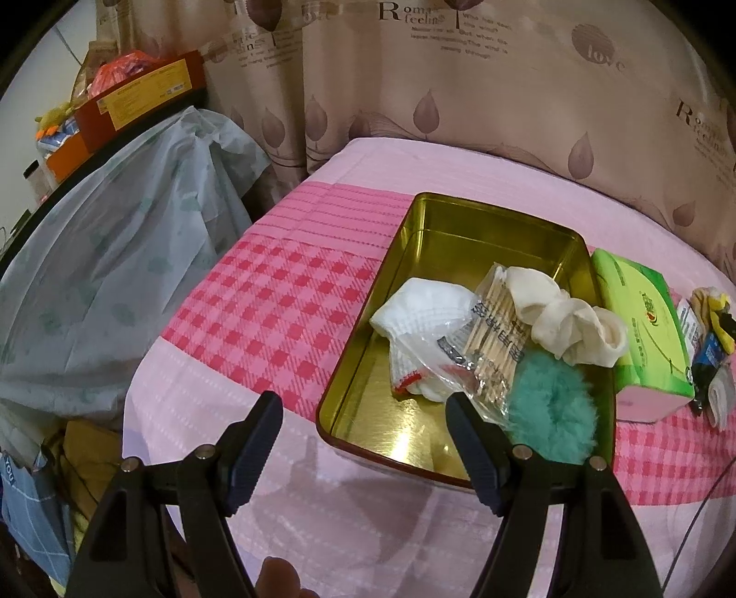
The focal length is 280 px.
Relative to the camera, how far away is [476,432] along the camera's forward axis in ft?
0.269

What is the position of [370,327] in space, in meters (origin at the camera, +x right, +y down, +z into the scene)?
(0.005, 0.008, 0.203)

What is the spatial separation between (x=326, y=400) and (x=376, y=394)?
0.052 m

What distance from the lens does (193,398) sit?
0.635ft

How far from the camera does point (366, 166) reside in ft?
1.299

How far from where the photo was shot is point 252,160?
650 mm

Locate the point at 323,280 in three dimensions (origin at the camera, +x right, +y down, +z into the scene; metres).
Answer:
(-0.037, -0.033, 0.255)

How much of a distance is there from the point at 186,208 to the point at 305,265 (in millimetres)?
490

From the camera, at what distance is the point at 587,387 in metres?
0.140

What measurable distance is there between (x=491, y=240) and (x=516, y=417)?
0.186 meters

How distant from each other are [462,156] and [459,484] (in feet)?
1.555

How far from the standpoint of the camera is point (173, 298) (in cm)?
57.0

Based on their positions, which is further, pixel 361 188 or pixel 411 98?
pixel 411 98

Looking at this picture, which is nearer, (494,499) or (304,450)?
(494,499)

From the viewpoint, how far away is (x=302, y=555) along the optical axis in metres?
0.124

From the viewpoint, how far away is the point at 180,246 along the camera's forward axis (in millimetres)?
551

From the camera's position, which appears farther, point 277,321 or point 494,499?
point 277,321

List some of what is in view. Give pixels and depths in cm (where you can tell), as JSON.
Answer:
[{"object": "pink checked tablecloth", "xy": [285, 313], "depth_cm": 23.5}, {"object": "green tissue box", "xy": [644, 322]}, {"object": "gold tin", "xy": [405, 239]}]
